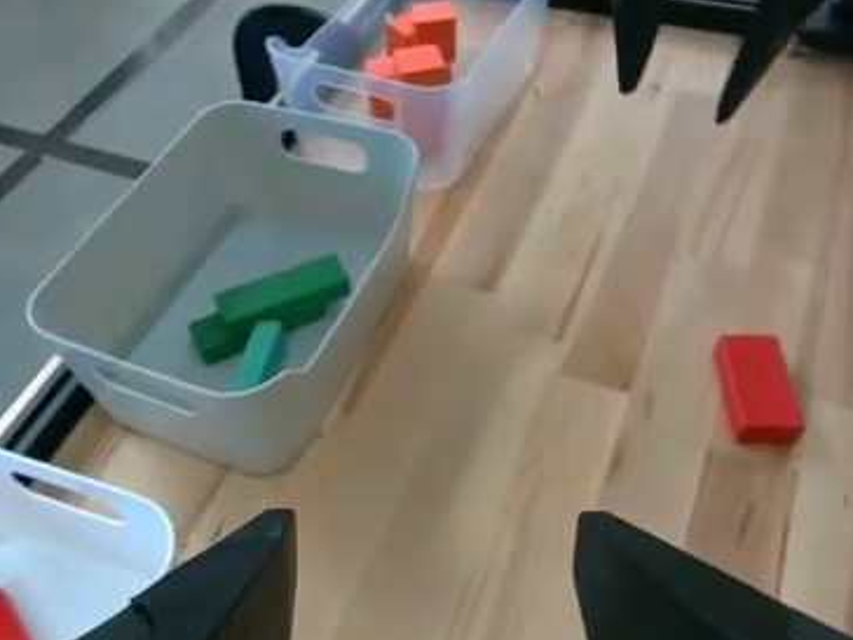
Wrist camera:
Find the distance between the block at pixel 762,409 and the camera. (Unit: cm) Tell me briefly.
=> 38cm from the camera.
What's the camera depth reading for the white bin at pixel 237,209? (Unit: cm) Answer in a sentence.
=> The camera is 49cm from the white bin at pixel 237,209.
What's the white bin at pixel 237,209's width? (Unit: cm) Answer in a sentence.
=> That'd be about 15cm.
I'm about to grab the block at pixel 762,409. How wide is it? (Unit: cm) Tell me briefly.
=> 4cm
